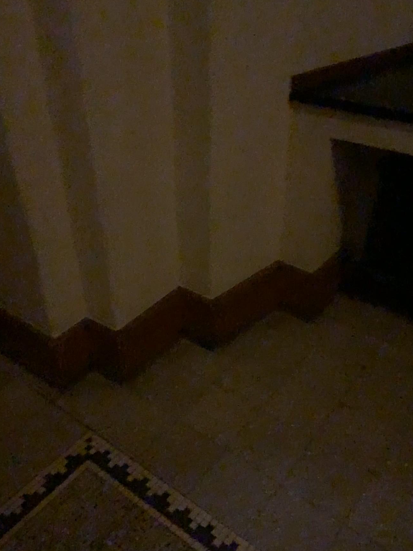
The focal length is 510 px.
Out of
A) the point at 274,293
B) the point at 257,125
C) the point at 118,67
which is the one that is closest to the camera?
the point at 118,67

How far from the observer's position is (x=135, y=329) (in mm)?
1835

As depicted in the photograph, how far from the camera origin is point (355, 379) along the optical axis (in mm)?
1854

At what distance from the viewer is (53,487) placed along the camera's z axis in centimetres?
150

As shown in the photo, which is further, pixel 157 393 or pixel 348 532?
pixel 157 393

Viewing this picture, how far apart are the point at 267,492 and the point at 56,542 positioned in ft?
1.96

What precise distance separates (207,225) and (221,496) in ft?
2.83

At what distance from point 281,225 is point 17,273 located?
3.32 ft

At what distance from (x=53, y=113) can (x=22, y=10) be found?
0.27 m

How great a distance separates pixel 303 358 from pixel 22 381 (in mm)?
1049

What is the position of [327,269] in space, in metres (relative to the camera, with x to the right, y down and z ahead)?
(0.50, -0.03, 2.11)

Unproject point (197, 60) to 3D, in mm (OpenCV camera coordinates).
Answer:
(-25, -619, 1456)

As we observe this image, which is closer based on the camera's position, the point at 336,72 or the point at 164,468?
the point at 164,468

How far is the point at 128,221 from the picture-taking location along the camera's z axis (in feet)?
5.33

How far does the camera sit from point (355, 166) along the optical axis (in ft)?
6.63

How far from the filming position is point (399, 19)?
2.01 m

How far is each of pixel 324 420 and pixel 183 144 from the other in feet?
3.38

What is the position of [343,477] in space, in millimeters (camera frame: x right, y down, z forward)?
(412, 606, 1519)

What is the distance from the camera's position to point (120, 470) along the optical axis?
5.07 feet

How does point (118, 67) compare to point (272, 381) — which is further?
point (272, 381)

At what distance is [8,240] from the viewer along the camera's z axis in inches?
67.6

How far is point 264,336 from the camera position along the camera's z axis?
6.76 feet

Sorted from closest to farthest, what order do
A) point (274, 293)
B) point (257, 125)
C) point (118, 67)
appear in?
point (118, 67), point (257, 125), point (274, 293)
